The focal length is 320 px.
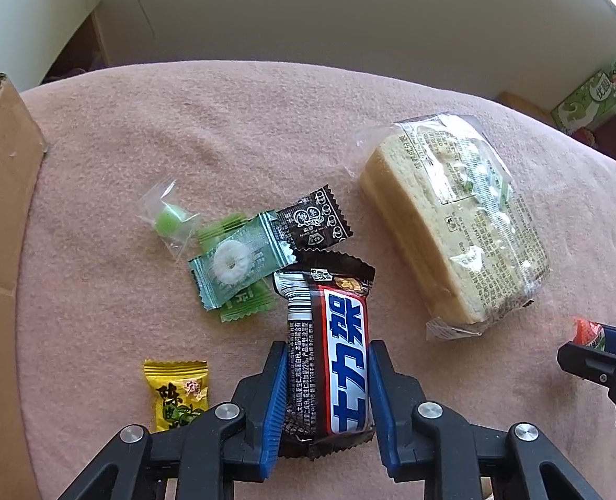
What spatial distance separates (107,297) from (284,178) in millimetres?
111

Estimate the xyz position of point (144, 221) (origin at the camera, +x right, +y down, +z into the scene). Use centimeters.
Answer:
(-8.4, -1.6, 15.2)

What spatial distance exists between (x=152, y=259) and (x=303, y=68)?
0.163 meters

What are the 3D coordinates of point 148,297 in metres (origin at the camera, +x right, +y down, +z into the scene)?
(-0.075, 0.021, 0.139)

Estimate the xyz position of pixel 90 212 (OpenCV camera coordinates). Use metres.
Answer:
(-0.118, -0.022, 0.147)

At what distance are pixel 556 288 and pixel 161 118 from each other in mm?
291

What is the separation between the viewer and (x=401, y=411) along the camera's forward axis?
7.7 centimetres

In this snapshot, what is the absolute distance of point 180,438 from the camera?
0.070m

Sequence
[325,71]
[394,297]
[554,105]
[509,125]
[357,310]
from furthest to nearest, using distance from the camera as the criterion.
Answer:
[554,105], [509,125], [325,71], [394,297], [357,310]

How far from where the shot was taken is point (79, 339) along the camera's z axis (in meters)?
0.123

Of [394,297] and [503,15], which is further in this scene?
[503,15]

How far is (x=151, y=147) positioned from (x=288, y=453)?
17.0cm

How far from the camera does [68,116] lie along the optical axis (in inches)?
6.40

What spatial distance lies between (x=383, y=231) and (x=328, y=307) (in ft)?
0.246

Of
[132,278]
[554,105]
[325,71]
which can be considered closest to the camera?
[132,278]

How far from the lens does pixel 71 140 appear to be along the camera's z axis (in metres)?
0.158

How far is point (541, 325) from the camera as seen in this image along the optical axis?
6.74 inches

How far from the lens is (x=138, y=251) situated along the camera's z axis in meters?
0.146

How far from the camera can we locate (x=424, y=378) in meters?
0.148

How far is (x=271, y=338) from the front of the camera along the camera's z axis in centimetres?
14.2

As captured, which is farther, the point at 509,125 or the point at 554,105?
the point at 554,105

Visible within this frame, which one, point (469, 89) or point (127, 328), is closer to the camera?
point (127, 328)

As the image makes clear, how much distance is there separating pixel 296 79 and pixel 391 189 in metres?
0.111
